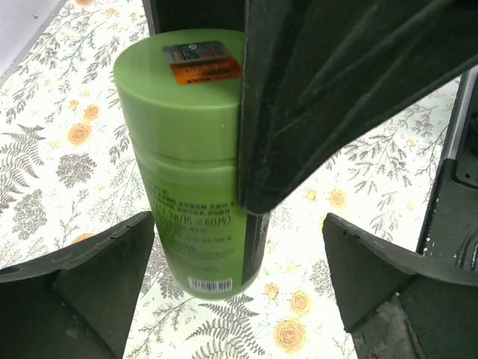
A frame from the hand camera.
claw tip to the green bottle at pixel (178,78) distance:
0.091 metres
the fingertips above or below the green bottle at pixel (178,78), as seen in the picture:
below
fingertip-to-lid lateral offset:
0.011 metres left
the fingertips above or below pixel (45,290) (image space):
above
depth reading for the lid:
0.064 metres
